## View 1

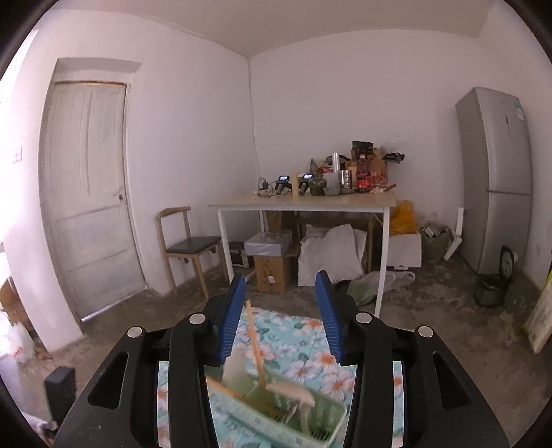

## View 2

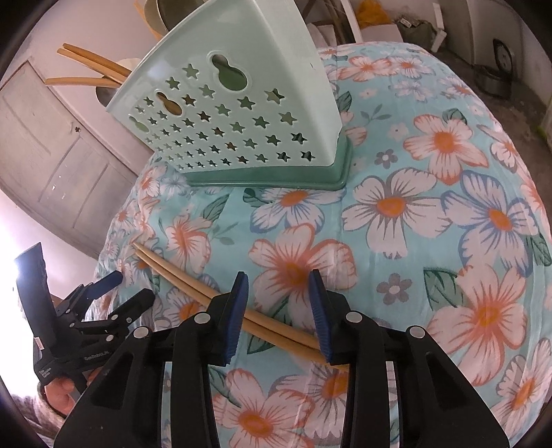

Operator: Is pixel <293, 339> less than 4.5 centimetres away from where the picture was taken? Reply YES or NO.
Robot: NO
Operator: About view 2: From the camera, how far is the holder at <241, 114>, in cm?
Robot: 11 centimetres
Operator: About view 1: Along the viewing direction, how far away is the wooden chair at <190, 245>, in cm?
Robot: 160 centimetres
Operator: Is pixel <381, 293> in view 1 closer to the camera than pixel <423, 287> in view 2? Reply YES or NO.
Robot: NO
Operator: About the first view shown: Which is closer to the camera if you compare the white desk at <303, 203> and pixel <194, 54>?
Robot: the white desk at <303, 203>
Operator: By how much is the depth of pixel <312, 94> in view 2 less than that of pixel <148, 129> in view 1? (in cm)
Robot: 135 centimetres
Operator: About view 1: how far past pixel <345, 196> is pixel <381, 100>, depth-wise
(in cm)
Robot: 48 centimetres
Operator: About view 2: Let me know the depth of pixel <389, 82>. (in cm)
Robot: 16 centimetres
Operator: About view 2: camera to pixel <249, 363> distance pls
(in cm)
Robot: 11 centimetres
